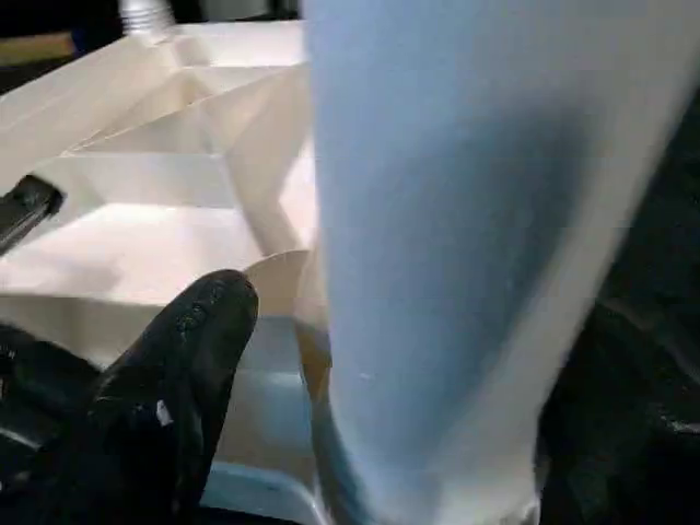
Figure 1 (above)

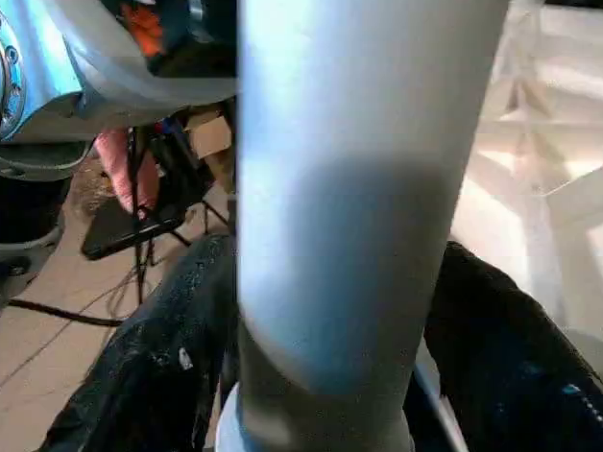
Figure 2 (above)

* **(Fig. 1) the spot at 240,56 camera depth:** 42.2 centimeters
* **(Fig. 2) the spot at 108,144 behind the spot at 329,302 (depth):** 103.4 centimeters
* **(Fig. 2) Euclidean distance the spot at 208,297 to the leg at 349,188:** 3.7 centimeters
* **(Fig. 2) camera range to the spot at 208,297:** 7.4 centimeters
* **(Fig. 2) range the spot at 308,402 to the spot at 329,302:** 2.4 centimeters
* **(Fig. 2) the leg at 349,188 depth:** 5.5 centimeters
